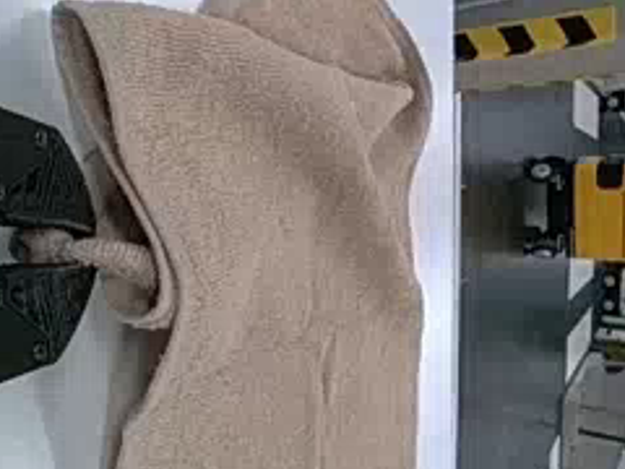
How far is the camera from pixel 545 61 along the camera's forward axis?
217.3 centimetres

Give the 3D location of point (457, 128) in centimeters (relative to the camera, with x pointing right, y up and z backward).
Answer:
(78.4, 57.5, -313.4)

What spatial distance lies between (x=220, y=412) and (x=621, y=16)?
201.4cm

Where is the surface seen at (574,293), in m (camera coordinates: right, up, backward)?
(3.045, -0.687, -6.711)

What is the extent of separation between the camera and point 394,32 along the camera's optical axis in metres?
0.366

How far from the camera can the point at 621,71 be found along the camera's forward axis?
241.2 centimetres

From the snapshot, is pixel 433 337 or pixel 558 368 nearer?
pixel 433 337

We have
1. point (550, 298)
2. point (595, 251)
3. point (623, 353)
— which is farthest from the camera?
point (623, 353)

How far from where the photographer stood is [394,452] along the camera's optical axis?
1.489ft

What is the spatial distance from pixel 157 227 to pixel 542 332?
220.21 inches

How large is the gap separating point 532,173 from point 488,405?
5.849 ft

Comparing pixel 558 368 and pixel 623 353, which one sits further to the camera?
pixel 623 353

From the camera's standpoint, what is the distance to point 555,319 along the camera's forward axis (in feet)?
19.144

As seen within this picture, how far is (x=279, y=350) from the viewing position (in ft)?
1.065

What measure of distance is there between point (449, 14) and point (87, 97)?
0.446 metres

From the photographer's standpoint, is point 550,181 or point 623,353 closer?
point 550,181

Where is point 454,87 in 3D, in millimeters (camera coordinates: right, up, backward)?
(663, 692, -2700)

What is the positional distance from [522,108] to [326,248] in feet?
14.722

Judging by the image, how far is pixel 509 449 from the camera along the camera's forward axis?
435.7cm

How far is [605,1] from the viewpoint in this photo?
6.027ft

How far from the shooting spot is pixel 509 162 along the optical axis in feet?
13.551

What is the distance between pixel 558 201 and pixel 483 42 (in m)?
2.736

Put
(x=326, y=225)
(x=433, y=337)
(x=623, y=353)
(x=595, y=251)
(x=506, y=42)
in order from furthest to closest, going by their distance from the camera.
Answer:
(x=623, y=353), (x=595, y=251), (x=506, y=42), (x=433, y=337), (x=326, y=225)
